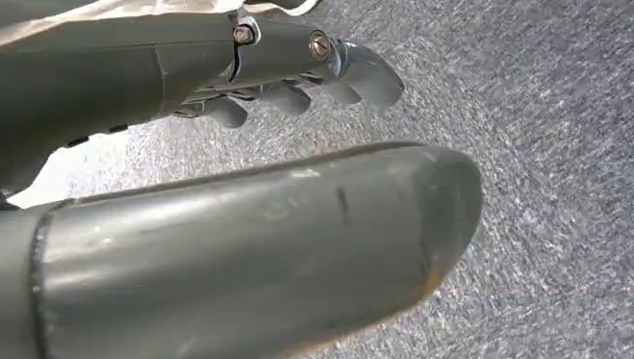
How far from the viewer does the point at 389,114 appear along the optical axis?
2.309ft

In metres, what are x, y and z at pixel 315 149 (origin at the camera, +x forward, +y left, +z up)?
(0.774, 0.005, 0.055)

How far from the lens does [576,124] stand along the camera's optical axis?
0.54m

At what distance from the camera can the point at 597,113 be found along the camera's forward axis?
524 millimetres

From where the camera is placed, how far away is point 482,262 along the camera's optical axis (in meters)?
0.56

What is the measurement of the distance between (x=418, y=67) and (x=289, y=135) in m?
0.28

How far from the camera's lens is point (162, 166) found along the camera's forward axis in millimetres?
1054

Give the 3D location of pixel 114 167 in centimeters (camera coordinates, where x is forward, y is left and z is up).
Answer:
(120.5, 61.1, 3.5)

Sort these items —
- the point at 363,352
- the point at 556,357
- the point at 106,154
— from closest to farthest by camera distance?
the point at 556,357, the point at 363,352, the point at 106,154

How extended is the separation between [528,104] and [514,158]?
0.08 metres

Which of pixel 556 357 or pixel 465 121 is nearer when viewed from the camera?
pixel 556 357

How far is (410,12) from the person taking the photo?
0.73 meters

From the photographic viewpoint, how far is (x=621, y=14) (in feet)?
1.77

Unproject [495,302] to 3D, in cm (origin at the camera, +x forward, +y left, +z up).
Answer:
(53.4, -22.9, -15.8)

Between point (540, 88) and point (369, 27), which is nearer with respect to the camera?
point (540, 88)

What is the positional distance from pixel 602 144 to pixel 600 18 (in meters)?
0.17

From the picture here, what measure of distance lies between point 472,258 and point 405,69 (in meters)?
0.33

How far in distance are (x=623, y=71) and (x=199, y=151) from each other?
0.80 meters

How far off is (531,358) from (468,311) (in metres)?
0.09

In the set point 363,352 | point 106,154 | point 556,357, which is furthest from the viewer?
point 106,154

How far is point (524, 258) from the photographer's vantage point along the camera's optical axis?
1.730ft

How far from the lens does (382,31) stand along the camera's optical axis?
0.76 m

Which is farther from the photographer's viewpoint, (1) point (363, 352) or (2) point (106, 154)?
(2) point (106, 154)
